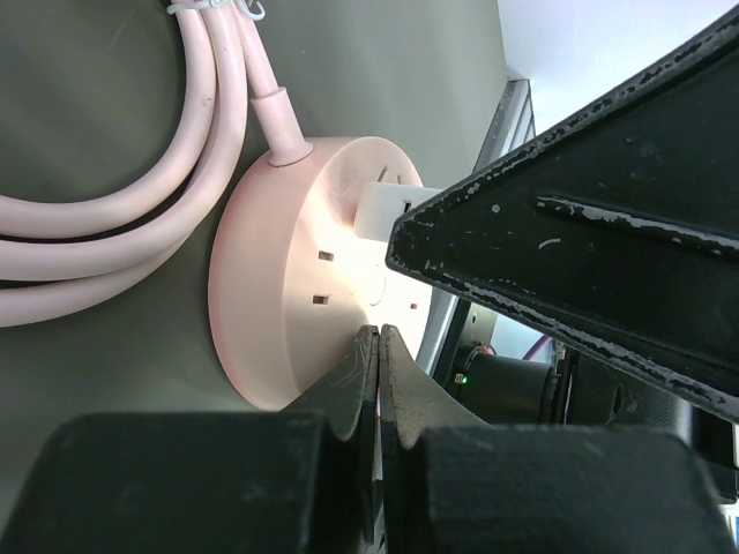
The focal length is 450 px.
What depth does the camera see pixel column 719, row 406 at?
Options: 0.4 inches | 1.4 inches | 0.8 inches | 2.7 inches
2.7 inches
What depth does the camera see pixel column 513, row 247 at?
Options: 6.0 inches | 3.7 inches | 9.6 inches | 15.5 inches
3.7 inches
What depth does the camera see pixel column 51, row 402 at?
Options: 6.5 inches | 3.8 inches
3.8 inches
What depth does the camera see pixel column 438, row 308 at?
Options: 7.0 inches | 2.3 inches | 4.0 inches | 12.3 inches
12.3 inches
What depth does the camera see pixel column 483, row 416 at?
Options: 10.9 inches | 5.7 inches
10.9 inches
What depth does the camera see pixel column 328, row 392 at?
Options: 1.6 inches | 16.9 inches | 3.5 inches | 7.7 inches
3.5 inches
